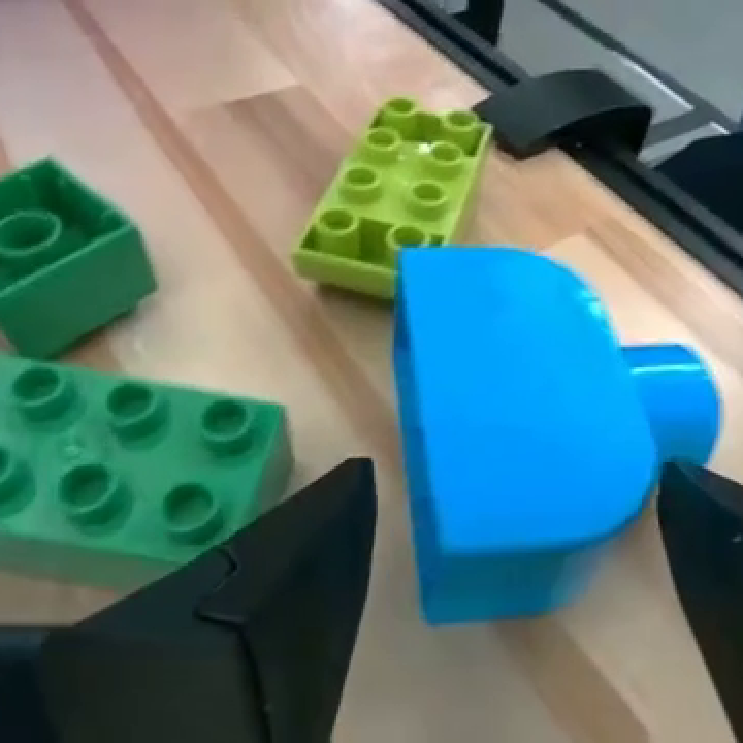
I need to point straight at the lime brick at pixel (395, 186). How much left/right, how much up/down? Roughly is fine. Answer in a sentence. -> Move 3 centimeters to the left and 4 centimeters up to align with the lime brick at pixel (395, 186).
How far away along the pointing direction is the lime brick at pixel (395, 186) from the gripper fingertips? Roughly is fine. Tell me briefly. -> 7 centimeters along the approach axis.
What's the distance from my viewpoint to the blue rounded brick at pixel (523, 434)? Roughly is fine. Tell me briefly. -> Maybe 10 centimeters.
